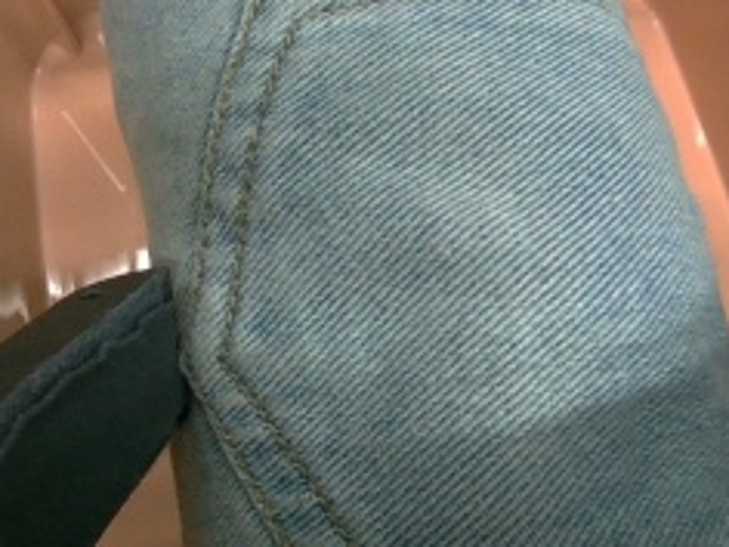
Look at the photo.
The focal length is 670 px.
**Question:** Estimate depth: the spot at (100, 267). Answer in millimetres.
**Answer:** 163

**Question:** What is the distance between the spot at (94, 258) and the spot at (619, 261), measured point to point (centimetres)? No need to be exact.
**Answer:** 12

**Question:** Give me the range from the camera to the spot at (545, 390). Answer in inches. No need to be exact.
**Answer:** 3

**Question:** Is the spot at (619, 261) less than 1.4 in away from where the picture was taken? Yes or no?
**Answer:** No.

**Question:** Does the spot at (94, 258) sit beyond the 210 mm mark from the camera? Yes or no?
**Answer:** No.

